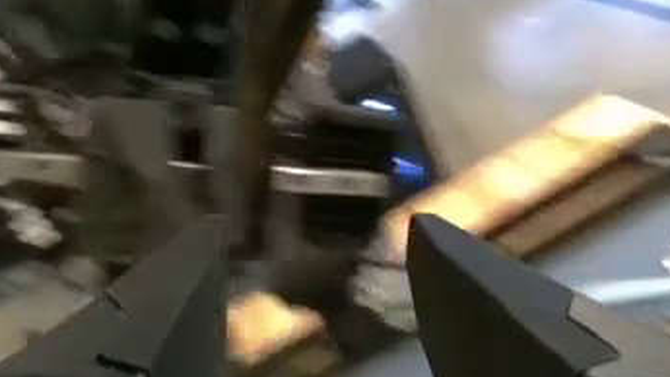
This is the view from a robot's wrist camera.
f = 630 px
Question: distance camera the point at (632,72)
Answer: 234.9 centimeters

Question: How far does the camera sit from the point at (202,236)?
Answer: 9.5 centimeters

Question: Guess how far the point at (84,346) is from the lens.
Answer: 6.2 centimeters

